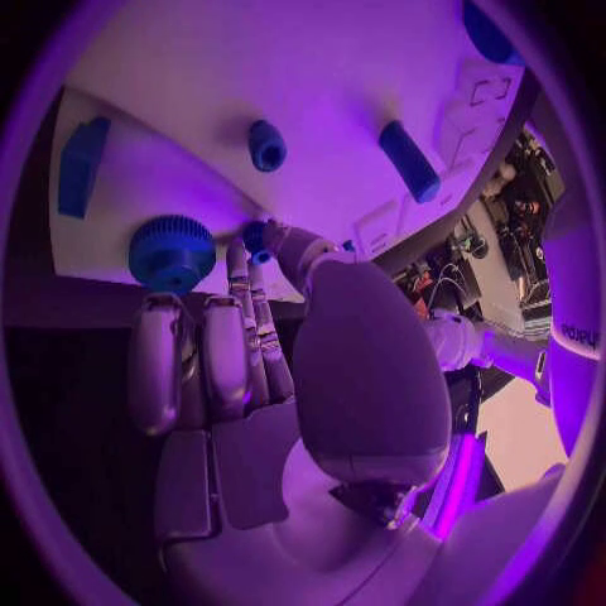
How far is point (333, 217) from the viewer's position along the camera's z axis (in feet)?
0.47

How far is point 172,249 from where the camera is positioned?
8.6cm

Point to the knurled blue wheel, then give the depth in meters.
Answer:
[171, 251], 0.086 meters

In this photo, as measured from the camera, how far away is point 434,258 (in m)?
0.55

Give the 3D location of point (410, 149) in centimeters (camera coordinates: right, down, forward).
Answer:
(5.8, -6.2, 6.2)

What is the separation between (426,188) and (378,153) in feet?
0.14

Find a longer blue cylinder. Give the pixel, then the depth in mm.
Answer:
(409,160), 64 mm

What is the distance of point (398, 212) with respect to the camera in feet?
0.57

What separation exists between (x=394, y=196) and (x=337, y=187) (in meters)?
0.08

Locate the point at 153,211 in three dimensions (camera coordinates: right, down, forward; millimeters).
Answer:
(-80, -40, 69)

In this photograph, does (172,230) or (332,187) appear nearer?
(172,230)

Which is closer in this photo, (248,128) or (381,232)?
(248,128)

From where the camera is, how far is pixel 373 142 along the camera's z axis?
77 mm

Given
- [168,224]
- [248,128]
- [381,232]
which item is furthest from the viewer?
[381,232]

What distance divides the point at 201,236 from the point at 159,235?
0.089ft

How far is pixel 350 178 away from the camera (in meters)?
0.10

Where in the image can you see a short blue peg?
(267,144)

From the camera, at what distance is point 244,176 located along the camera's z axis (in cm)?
7.4

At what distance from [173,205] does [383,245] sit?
0.868 ft

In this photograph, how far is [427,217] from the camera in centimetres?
21.8
